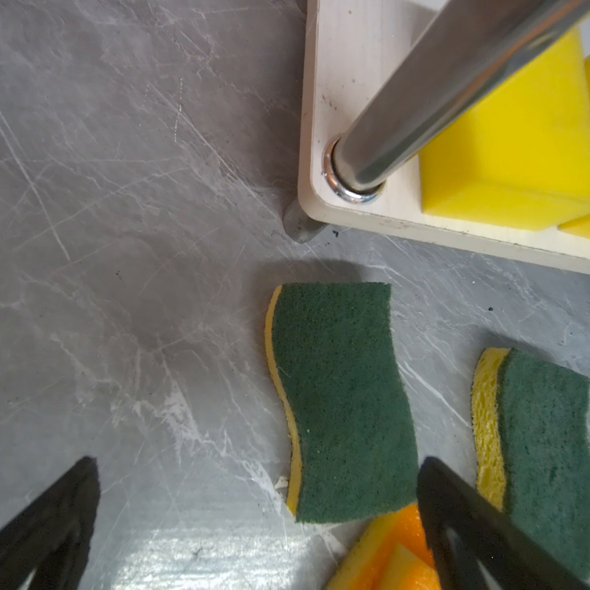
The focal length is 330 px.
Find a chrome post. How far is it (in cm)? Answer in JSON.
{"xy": [439, 93], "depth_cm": 9.3}
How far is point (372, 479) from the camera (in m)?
0.167
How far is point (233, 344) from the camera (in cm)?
18.6
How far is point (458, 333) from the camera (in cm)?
22.6
